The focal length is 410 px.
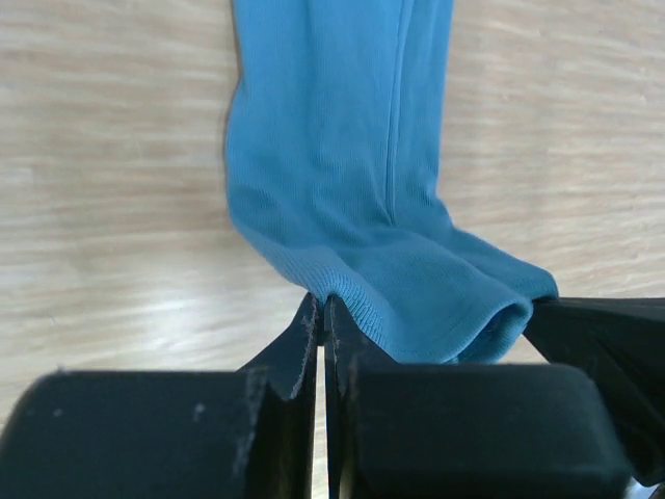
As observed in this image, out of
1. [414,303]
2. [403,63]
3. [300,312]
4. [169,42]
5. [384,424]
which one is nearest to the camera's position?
[384,424]

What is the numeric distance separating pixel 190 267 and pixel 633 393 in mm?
218

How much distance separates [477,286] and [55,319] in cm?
21.3

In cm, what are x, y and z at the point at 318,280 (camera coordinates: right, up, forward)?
(-0.6, -1.0, 15.1)

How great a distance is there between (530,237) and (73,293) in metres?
0.340

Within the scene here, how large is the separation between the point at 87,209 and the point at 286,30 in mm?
145

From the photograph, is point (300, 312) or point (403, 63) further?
point (403, 63)

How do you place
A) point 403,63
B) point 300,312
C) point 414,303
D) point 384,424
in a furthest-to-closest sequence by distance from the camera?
point 403,63
point 414,303
point 300,312
point 384,424

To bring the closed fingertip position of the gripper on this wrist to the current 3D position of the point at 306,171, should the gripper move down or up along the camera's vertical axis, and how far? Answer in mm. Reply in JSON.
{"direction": "up", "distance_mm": 67}

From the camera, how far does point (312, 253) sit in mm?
176

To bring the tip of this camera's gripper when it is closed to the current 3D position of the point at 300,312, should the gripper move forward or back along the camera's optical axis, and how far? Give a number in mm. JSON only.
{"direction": "back", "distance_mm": 25}

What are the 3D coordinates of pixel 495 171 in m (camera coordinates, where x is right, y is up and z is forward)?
(0.128, 0.064, 0.321)

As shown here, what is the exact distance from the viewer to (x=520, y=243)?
1.144 ft

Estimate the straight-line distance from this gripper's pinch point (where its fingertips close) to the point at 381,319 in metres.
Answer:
0.027

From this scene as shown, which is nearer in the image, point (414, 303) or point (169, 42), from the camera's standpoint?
point (414, 303)

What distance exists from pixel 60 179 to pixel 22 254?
42 mm

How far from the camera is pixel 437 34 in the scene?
10.60 inches

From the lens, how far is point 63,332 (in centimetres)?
21.4

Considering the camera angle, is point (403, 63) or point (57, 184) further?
point (403, 63)

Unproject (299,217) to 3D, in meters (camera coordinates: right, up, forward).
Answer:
(-0.020, 0.020, 0.241)

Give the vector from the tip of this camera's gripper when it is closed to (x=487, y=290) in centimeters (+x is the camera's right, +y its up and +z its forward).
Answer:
(7.0, 0.2, 2.6)

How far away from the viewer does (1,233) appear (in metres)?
0.195

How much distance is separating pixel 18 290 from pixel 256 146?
0.143 metres

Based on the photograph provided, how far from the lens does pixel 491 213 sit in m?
0.328

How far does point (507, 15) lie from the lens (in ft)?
0.978

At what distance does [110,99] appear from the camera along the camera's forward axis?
0.669 ft

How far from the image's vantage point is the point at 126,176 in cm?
21.3
